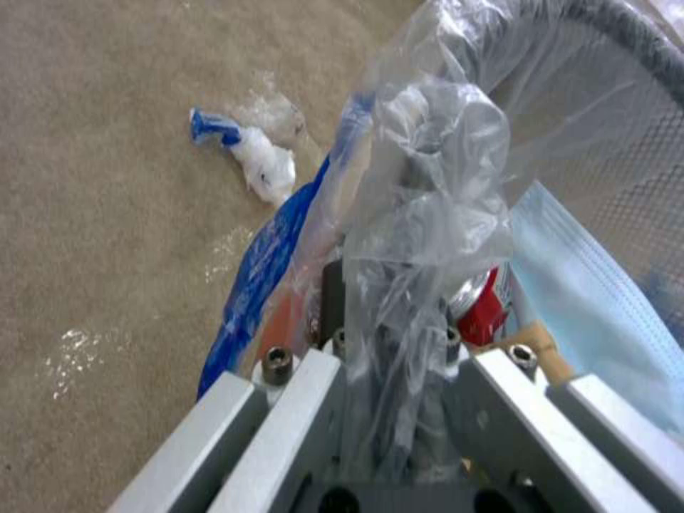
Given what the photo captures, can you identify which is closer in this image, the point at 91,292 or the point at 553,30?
the point at 553,30

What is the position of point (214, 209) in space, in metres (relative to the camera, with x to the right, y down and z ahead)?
(-0.179, -0.049, 0.501)

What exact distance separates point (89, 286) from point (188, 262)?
10.5cm

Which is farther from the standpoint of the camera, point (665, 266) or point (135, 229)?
point (135, 229)

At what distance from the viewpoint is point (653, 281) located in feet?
0.563

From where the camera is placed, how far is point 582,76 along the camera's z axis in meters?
0.142

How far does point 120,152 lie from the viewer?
481 mm

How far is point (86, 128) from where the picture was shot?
0.477 meters

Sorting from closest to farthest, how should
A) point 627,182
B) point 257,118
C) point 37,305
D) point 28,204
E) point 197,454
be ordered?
1. point 197,454
2. point 627,182
3. point 37,305
4. point 28,204
5. point 257,118

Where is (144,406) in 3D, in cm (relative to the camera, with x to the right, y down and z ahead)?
(-19.3, 11.3, 34.3)

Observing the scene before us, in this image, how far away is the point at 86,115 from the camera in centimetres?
48.7

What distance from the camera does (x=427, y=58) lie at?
0.349 feet

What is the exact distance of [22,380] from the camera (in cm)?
31.3

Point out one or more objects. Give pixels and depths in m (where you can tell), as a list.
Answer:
- crushed red can (484, 314): 0.133 m
- pale blue face mask (591, 301)
- blue-and-white wrapper (249, 152): 0.530 m

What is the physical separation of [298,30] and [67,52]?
52.0 centimetres

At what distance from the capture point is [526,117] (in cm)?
14.9

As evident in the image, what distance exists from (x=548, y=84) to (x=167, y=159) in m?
0.502

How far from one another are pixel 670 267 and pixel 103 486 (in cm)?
41.5
